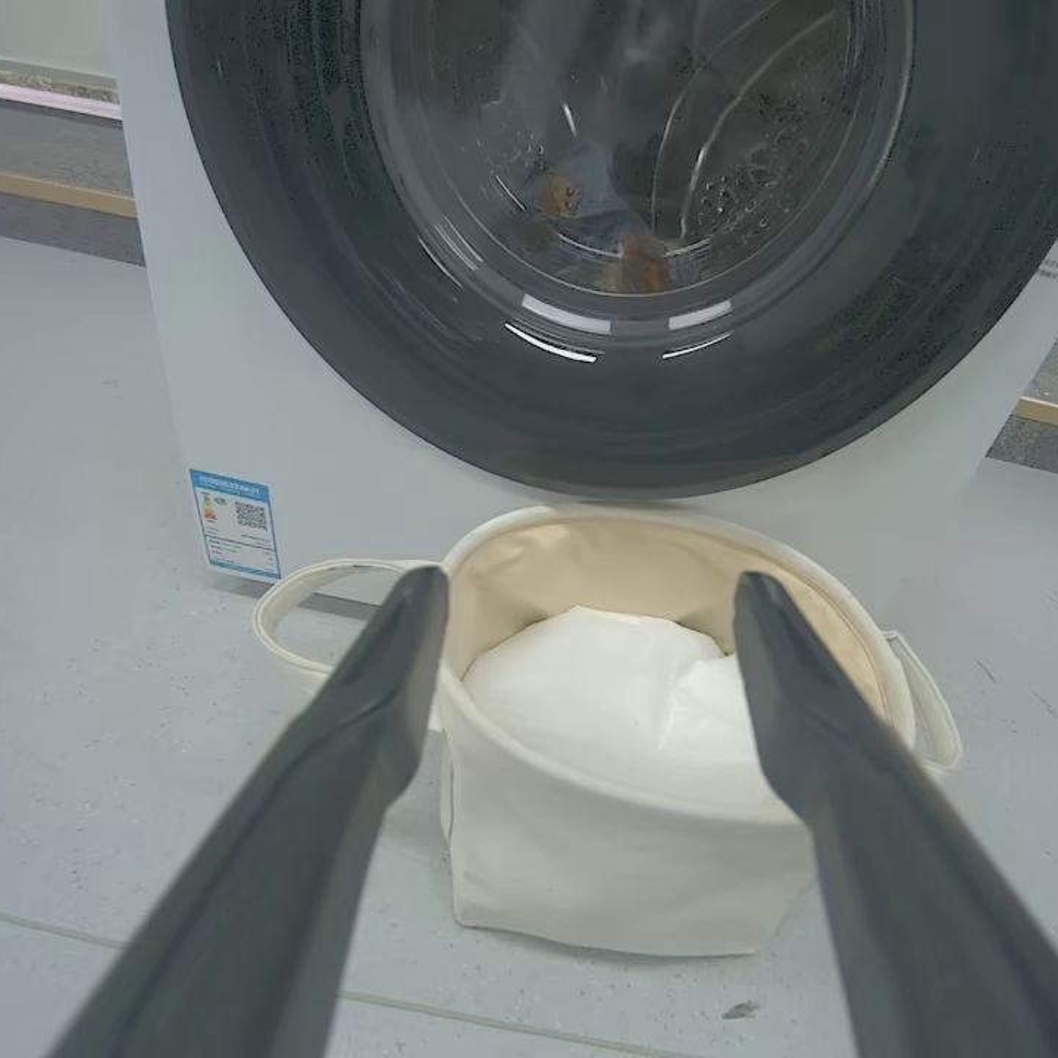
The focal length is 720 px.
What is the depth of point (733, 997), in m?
0.51
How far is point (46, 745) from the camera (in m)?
0.56
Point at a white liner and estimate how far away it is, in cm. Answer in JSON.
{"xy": [617, 691], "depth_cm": 55.8}
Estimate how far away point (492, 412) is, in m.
0.50
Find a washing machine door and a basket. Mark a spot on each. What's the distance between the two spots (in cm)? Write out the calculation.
Washing machine door: pixel (294, 294), depth ≈ 45.6 cm
Basket: pixel (587, 880), depth ≈ 41.7 cm
Gap across the image ≈ 40.0 cm
Depth gap = 45.6 − 41.7 = 3.9 cm
Straight-line distance = √(gap across the image² + depth gap²) = √(40.0² + 3.9²) = 40.2 cm
